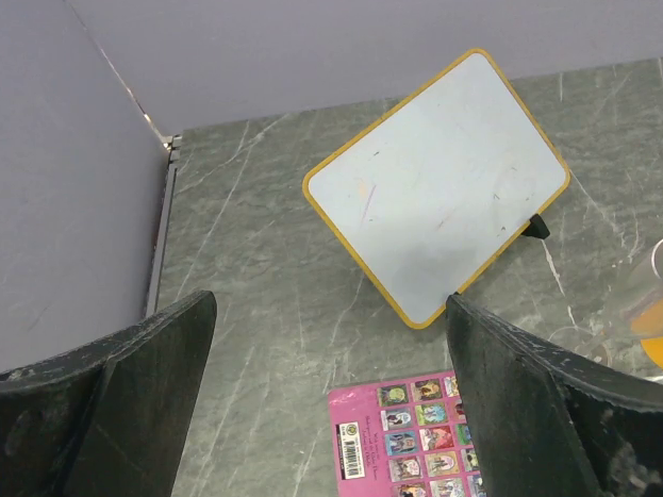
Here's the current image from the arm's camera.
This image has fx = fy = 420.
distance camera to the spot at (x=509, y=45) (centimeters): 61.5
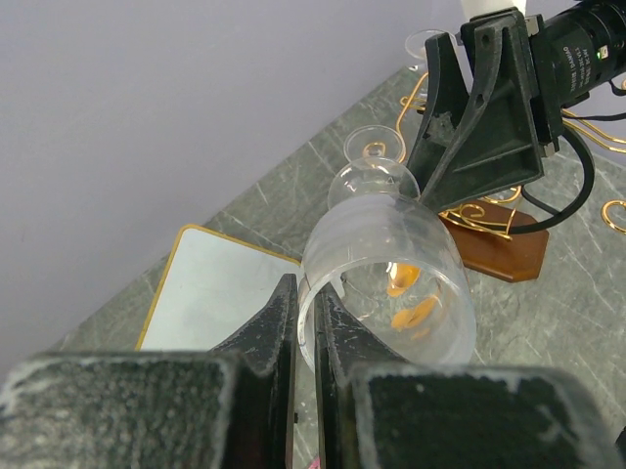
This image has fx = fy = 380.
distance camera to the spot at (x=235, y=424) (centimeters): 3.7
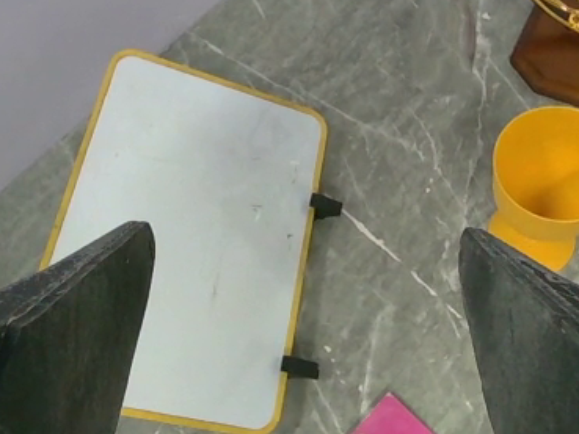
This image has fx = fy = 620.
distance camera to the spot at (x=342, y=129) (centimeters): 62.2
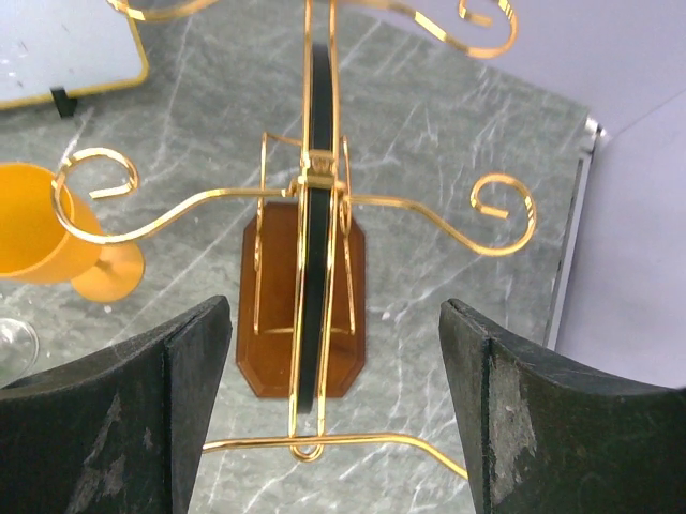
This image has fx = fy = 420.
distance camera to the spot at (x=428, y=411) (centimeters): 46.9
